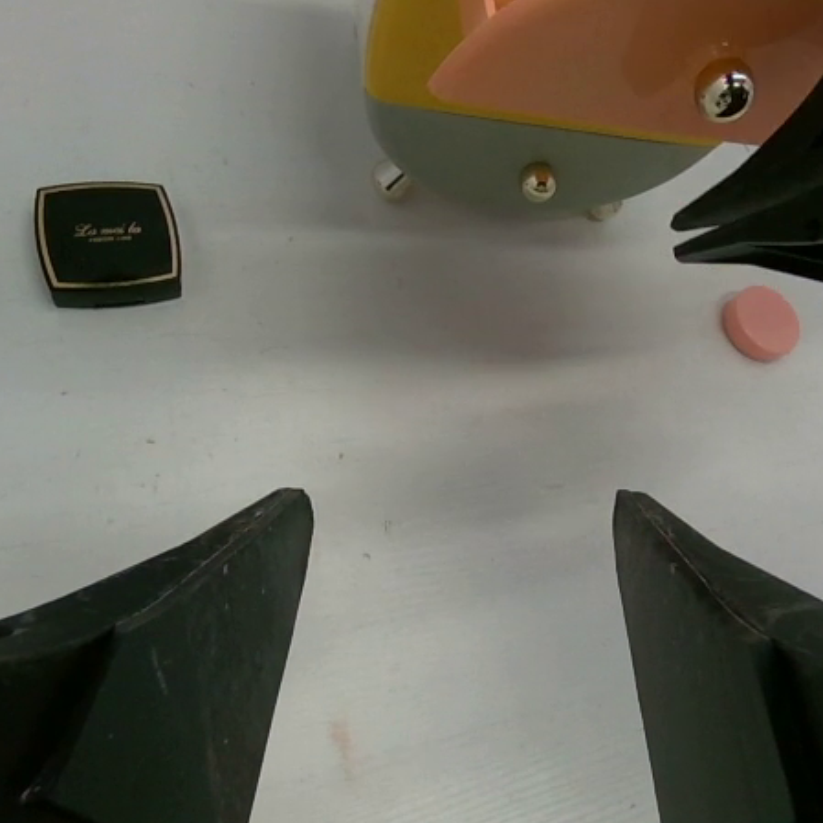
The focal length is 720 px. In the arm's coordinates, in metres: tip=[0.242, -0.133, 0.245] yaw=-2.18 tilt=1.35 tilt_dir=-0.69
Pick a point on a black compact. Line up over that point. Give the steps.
Black compact: pixel (109, 244)
Going straight down, the gripper lands at: (306, 656)
Offset right in the picture ≈ -0.127 m
Offset up in the picture ≈ 0.192 m
Picture right, in the arm's axes = (cos(yaw), sin(yaw)) = (cos(-2.18), sin(-2.18)) = (-0.572, -0.820)
Picture up, in the arm's axes = (-sin(yaw), cos(yaw)) = (0.820, -0.572)
Move = offset right × picture right + offset up × picture up = -0.127 × (-0.572, -0.820) + 0.192 × (0.820, -0.572) = (0.230, -0.006) m
Target = tip + move = (0.242, -0.133) + (0.230, -0.006) = (0.472, -0.139) m
Distance to move = √(0.230² + (-0.006)²) = 0.230 m
Already lined up (within 0.02 m)? 0.230 ≥ 0.02, so no
